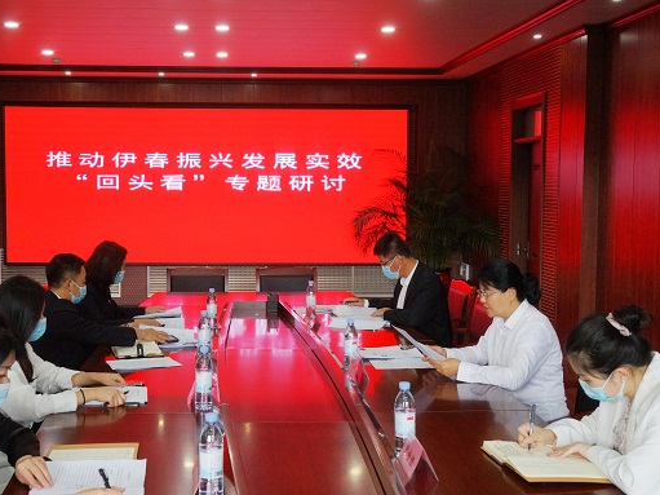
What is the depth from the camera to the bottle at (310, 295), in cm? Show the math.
Opposite edges: (311, 280), (311, 314)
Actual size across the view ≈ 21.5 cm
Apparent size = 314 − 280 = 34 px
Focal length ≈ 900 px
Depth = focal length × actual size ÷ apparent size = 900 × 21.5 ÷ 34 = 569.1 cm
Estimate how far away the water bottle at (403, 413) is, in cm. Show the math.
Opposite edges: (400, 381), (400, 451)
Actual size across the view ≈ 21.3 cm
Apparent size = 451 − 381 = 70 px
Depth = focal length × actual size ÷ apparent size = 900 × 21.3 ÷ 70 = 273.9 cm
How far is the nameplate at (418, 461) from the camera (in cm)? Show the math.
Opposite edges: (404, 441), (428, 492)
Actual size across the view ≈ 16.2 cm
Apparent size = √((428 − 404)² + (492 − 441)²) = 56 px
Depth = focal length × actual size ÷ apparent size = 900 × 16.2 ÷ 56 = 260.4 cm
